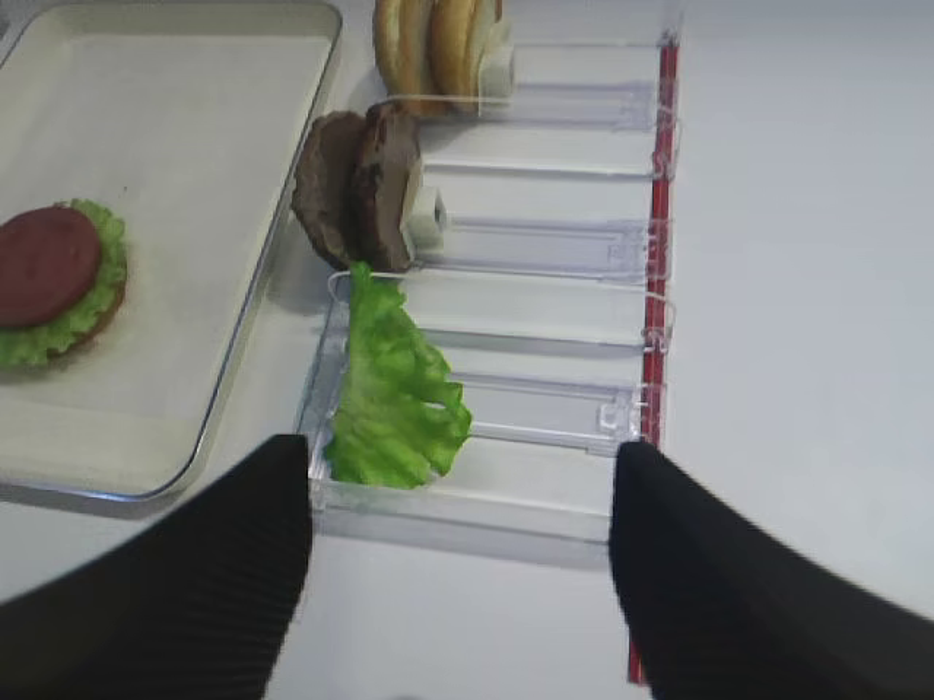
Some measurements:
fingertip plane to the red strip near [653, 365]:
23.4cm.
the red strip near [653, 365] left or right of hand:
Right.
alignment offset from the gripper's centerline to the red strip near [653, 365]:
9.7cm right, 8.7cm down.
